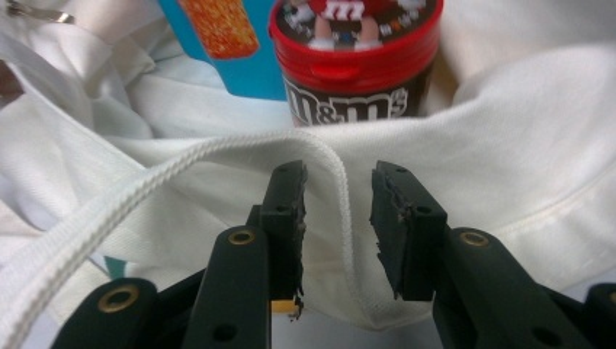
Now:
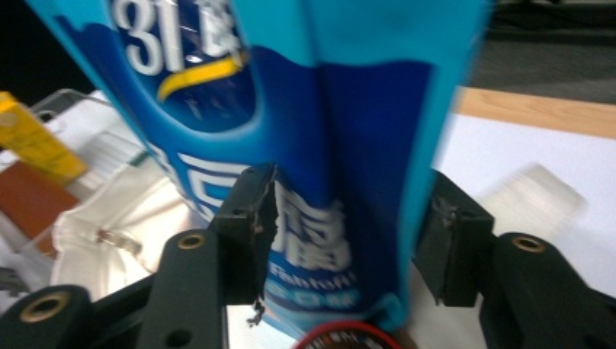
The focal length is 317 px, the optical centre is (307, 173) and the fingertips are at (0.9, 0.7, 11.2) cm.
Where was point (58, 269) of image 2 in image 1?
out of view
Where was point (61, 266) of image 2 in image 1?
out of view
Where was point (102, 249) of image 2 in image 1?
[19, 23]
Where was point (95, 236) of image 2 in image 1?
[4, 3]
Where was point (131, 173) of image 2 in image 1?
out of view
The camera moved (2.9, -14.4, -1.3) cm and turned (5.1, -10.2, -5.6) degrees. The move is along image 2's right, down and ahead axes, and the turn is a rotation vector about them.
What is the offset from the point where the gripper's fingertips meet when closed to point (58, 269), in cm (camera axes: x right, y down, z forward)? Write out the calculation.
Same point in image 1: out of view, so can't triangulate
Estimated depth ~ 20.1 cm
Right of the camera = (x - centre x) * depth / focal length = (58 - 307) * 20.1 / 317 = -15.8 cm
Down from the camera = (y - centre y) * depth / focal length = (269 - 173) * 20.1 / 317 = 6.1 cm
Offset = (right, down, depth) - fingertips = (-15.8, 6.1, 20.1) - (0.9, 0.7, 11.2) = (-16.7, 5.4, 8.9) cm
Between the fingers? no
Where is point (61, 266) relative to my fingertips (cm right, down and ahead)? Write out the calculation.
Same point in image 1: out of view, so can't triangulate
Estimated depth ~ 20.3 cm
Right of the camera ~ -15.9 cm
Down from the camera ~ 6.0 cm
Offset = (right, down, depth) - fingertips = (-15.9, 6.0, 20.3) - (0.9, 0.7, 11.2) = (-16.8, 5.3, 9.1) cm
Between the fingers? no
